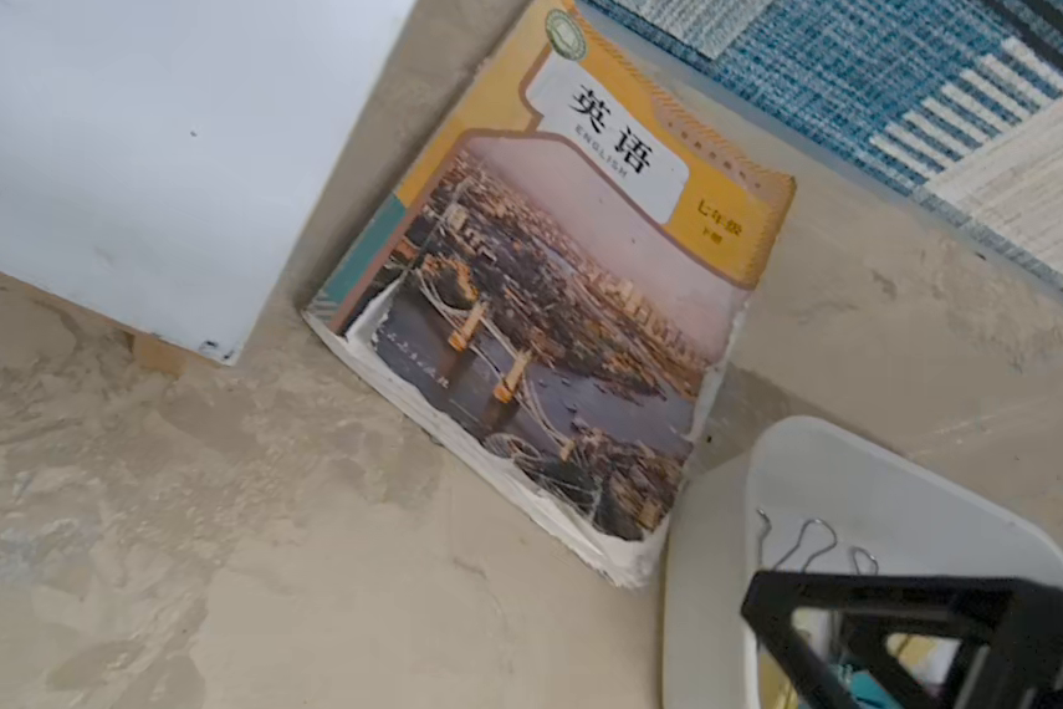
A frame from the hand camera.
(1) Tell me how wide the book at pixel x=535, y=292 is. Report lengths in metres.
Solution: About 0.181m.
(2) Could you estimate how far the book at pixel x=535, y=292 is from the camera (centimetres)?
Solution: About 38.3cm.
